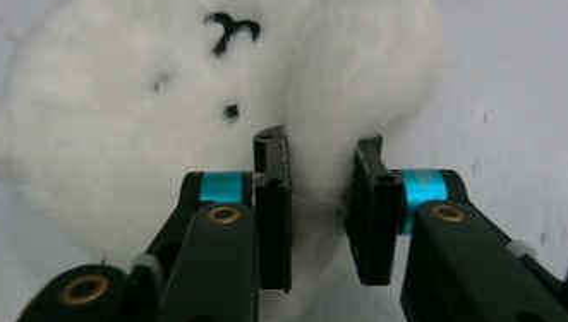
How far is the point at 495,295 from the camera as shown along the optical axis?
5.3 cm

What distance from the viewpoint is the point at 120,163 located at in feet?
0.353

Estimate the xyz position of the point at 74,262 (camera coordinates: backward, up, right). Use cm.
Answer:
(-11.5, -3.2, -6.6)

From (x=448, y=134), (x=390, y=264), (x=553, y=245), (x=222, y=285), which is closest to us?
(x=222, y=285)

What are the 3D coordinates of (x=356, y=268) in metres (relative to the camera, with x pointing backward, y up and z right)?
(-0.100, -0.029, 0.020)

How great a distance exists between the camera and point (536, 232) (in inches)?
4.20

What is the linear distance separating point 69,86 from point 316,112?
7.5cm

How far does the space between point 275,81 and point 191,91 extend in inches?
1.04

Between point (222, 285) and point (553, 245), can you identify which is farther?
point (553, 245)

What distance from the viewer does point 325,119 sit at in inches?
3.74

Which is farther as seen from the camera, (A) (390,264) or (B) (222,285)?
(A) (390,264)

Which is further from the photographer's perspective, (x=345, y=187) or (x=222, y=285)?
(x=345, y=187)

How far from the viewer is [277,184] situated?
0.080 m

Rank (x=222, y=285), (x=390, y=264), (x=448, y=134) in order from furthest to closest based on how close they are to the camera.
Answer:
(x=448, y=134)
(x=390, y=264)
(x=222, y=285)

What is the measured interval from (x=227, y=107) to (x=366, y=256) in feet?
0.188

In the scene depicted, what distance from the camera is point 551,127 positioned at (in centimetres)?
12.1

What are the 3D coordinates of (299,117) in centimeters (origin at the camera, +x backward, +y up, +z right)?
(-9.7, 1.1, 0.4)

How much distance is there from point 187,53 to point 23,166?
60mm

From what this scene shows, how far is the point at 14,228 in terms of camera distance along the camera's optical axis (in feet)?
0.432

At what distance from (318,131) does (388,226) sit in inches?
1.17

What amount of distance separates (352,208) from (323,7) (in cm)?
5.5

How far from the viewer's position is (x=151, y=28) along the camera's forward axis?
12.3 cm

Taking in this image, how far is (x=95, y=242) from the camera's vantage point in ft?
0.356
